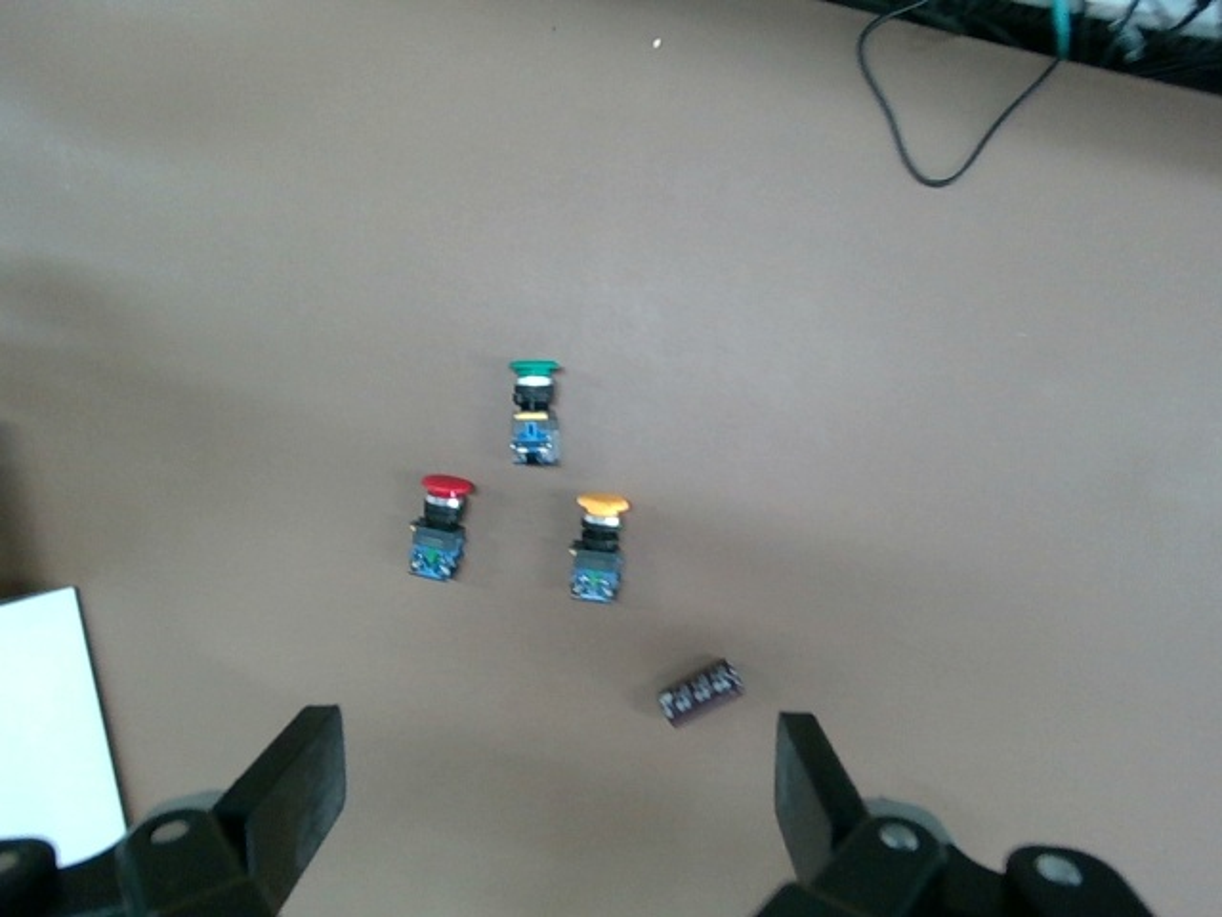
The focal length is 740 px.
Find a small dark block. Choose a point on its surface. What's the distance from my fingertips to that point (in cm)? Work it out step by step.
Where the fingertips would meet: at (567, 730), depth ≈ 16.4 cm
Small dark block: at (703, 690), depth ≈ 57.0 cm
Ahead = object depth - fingertip depth = 57.0 - 16.4 = 40.6 cm
Right of the fingertips ≈ 7.9 cm
Down from the fingertips ≈ 11.7 cm
Total distance = sqrt(ahead^2 + right^2 + down^2) = sqrt(40.6^2 + 7.9^2 + 11.7^2) = 43.0 cm
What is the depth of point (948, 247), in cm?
54.9
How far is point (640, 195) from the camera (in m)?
0.564
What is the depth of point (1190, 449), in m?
0.547
